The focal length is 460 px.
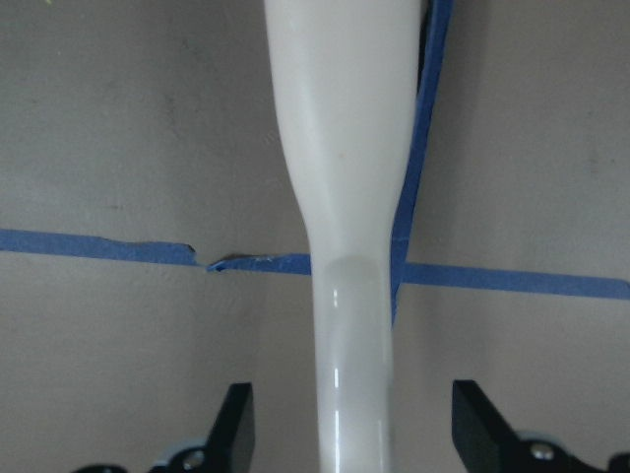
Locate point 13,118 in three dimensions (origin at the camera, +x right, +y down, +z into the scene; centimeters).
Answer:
(-11.3, -4.5, 17.0)

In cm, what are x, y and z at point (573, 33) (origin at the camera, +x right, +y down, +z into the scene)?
(9.1, -7.2, 16.0)

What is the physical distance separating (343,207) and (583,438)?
204mm

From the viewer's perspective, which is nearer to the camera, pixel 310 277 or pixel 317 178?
pixel 317 178

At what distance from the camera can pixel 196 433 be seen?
23.0 cm

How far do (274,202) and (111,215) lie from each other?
0.07 meters

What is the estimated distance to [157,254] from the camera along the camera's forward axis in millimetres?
192

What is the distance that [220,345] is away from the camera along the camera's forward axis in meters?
0.21

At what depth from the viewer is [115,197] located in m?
0.18

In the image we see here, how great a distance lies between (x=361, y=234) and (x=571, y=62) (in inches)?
4.28

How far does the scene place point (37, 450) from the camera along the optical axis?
0.23 m

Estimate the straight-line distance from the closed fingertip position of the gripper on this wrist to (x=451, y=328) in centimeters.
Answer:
7.0

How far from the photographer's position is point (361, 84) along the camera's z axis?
116mm

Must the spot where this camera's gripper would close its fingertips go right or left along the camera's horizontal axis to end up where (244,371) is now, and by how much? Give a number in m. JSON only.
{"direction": "left", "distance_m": 0.046}

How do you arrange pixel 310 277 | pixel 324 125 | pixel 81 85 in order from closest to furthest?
pixel 324 125
pixel 81 85
pixel 310 277

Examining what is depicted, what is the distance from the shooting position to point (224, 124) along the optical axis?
172mm

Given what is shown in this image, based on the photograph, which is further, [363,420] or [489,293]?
[489,293]

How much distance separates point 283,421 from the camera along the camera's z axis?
0.23 m

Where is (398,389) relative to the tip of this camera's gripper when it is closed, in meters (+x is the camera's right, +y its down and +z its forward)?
(0.027, 0.015, 0.060)

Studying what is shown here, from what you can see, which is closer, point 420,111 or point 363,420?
point 363,420

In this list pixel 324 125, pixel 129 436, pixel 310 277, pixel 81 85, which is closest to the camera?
pixel 324 125

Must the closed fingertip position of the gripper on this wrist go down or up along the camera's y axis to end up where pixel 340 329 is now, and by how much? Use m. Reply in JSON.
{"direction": "up", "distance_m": 0.032}

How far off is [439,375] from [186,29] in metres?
0.18

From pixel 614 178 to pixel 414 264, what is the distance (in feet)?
0.28

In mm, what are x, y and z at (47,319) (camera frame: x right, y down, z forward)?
(-120, 36, 204)

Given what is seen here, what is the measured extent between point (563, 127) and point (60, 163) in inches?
7.62

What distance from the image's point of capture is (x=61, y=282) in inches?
7.74
